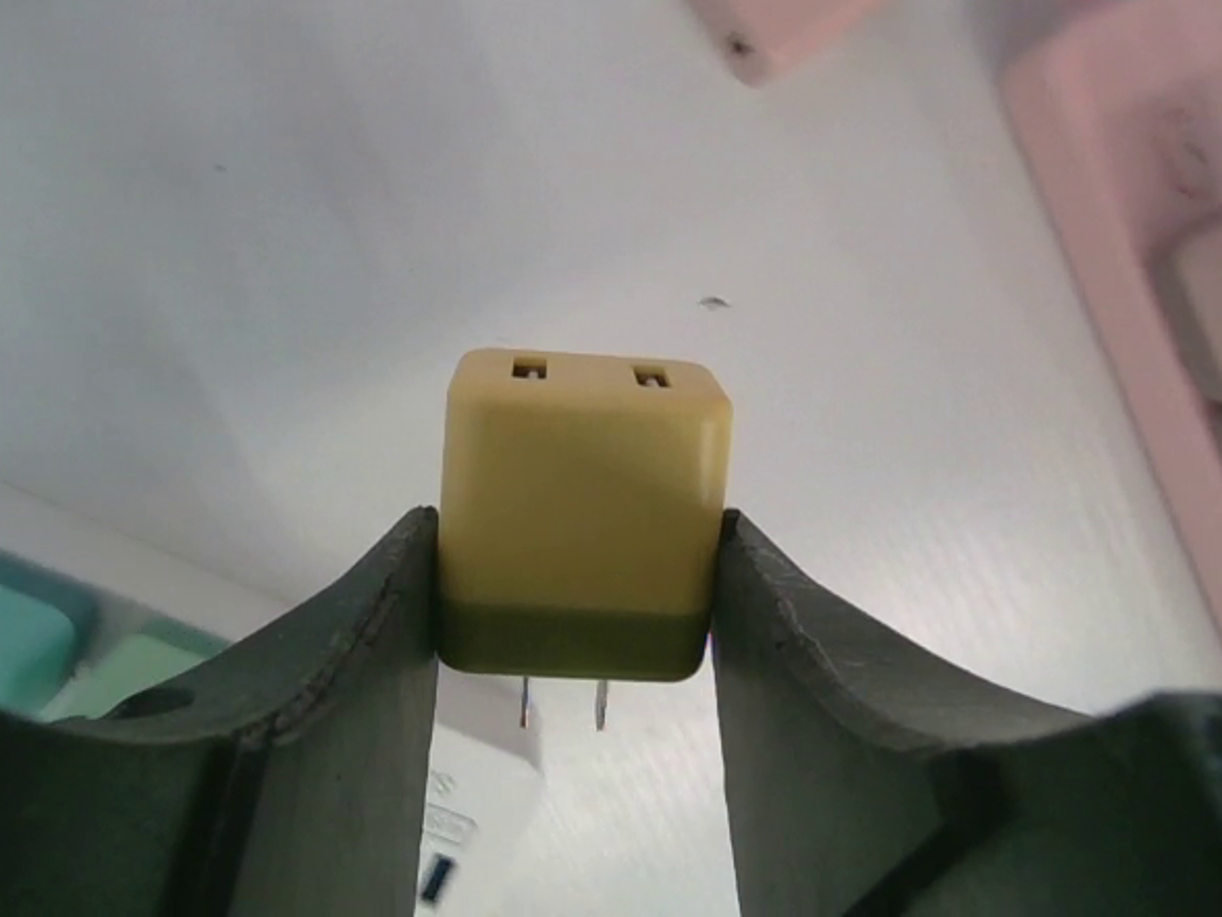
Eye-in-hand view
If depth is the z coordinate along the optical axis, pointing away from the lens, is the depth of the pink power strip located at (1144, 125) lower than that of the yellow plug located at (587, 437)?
No.
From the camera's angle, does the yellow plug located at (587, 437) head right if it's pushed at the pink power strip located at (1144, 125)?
Yes.
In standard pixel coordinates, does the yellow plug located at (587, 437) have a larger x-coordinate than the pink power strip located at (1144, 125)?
No.
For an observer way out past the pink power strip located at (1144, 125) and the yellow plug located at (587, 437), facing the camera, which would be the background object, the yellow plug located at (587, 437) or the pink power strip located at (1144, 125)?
The yellow plug.
